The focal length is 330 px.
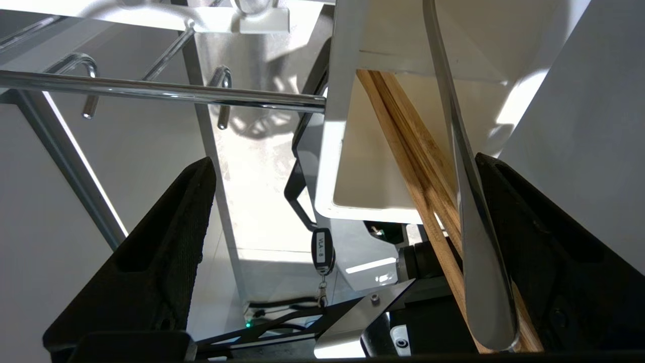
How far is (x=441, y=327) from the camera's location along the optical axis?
13.00 inches

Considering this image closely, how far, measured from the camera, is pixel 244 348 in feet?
1.20

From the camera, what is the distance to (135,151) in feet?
1.65

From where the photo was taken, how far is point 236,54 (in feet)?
2.48

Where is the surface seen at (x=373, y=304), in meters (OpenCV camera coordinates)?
(0.059, 0.139, 0.384)

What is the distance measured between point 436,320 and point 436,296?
2.7 cm

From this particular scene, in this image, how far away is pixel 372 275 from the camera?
0.88 metres

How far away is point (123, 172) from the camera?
471mm

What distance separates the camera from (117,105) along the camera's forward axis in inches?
18.20

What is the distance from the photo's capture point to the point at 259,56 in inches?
29.40

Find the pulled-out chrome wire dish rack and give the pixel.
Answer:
[161, 93]

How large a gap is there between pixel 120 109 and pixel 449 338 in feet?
1.68

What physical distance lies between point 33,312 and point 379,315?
35.4 cm

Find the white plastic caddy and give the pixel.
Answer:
[334, 152]

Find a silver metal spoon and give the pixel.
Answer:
[473, 242]

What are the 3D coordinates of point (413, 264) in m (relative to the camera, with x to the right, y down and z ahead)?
(0.121, 0.104, 0.435)
